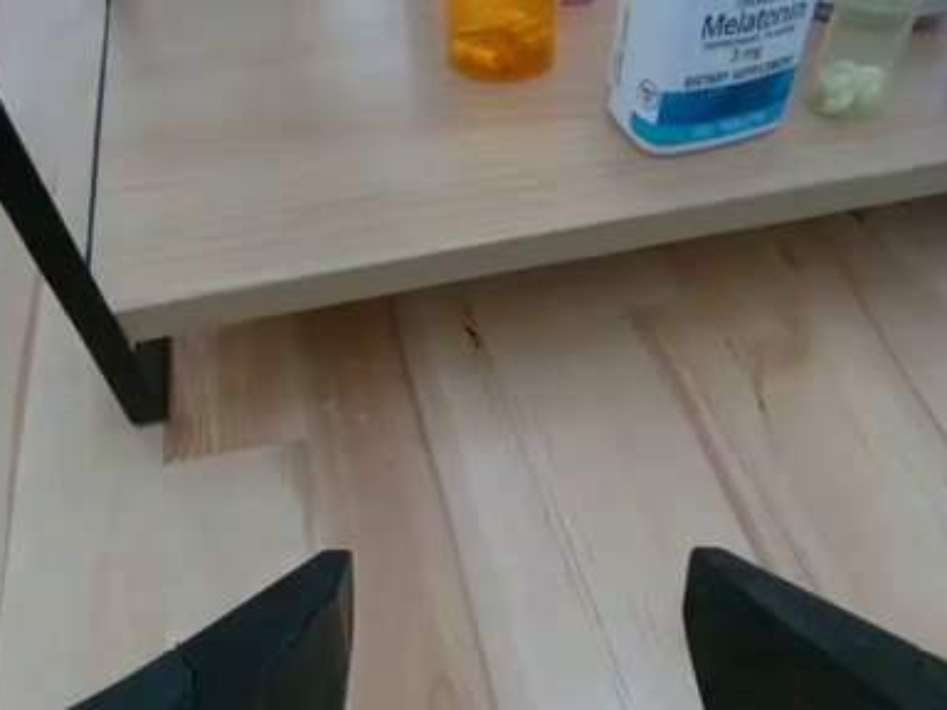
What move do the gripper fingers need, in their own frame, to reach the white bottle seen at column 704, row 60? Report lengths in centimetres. Right: 5.5 centimeters, up: 7.7 centimeters, forward: 14.5 centimeters
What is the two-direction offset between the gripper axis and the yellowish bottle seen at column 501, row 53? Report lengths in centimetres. Right: 0.3 centimeters, up: 8.5 centimeters
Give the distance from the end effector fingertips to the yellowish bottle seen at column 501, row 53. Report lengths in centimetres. 22.3 centimeters
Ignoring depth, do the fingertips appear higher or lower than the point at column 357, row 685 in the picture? Higher
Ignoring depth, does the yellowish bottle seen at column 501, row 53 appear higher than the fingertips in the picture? Yes
